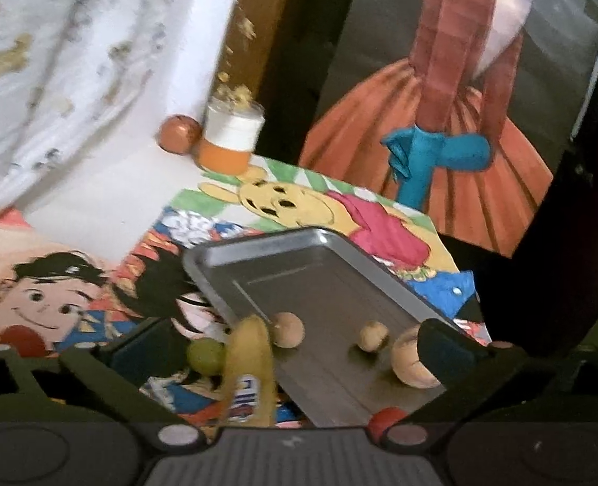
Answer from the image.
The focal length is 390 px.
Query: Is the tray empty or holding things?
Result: The tray is holding a few round objects.
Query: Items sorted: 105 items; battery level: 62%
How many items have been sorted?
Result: 105 items have been sorted.
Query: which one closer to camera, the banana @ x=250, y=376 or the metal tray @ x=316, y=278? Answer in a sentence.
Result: Of the metal tray @ x=316, y=278 and the banana @ x=250, y=376, the one nearer the lens is the banana.
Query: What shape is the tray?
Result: Rectangular with rounded corners.
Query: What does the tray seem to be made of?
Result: The tray seems to be made of grey metal.
